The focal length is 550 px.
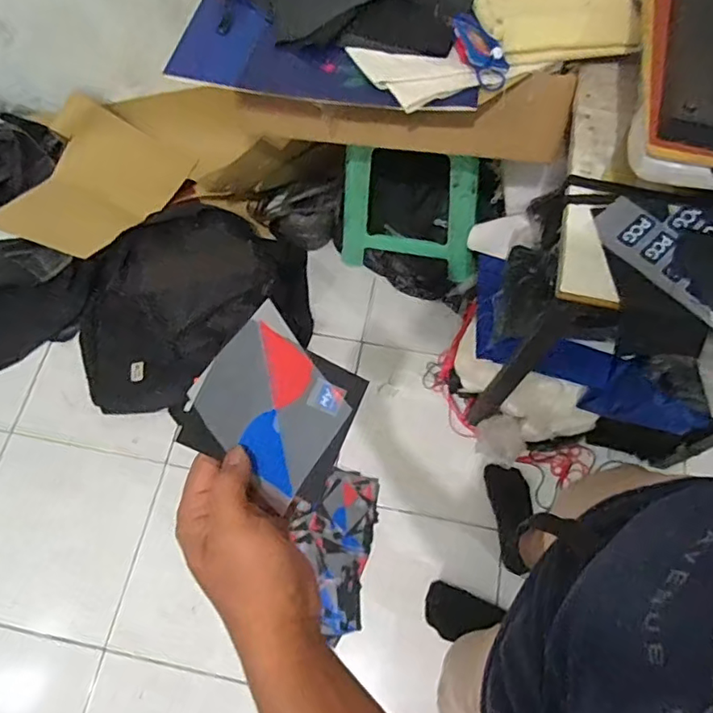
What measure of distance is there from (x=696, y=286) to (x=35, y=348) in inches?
56.54

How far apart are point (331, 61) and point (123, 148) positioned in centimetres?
93.5

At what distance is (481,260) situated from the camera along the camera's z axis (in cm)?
136.9

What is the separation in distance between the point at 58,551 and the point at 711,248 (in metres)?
1.401

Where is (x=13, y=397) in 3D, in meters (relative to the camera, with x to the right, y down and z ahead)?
(-0.843, 0.100, 1.355)

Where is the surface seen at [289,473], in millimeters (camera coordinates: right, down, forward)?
(-44, 76, 357)

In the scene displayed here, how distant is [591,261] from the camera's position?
2.551 feet

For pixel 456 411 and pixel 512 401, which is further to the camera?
pixel 456 411

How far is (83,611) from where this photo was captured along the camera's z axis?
1.192m

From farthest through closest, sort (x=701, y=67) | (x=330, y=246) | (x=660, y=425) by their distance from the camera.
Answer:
(x=330, y=246) > (x=660, y=425) > (x=701, y=67)

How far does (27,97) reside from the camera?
5.156 ft

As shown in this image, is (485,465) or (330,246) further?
(330,246)

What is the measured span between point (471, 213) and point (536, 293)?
30.7 cm

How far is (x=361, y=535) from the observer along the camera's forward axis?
123.8 cm

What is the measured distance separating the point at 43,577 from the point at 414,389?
0.944 m

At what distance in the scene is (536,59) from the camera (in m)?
0.884

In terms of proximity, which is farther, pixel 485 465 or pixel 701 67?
pixel 485 465

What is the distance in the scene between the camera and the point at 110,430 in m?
1.332

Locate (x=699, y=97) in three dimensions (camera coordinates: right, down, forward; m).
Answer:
(0.520, -0.392, 0.837)

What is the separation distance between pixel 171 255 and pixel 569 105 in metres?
0.937

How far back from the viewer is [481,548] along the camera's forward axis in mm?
1229

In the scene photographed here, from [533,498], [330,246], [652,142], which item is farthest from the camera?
[330,246]

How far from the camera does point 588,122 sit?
0.891 meters
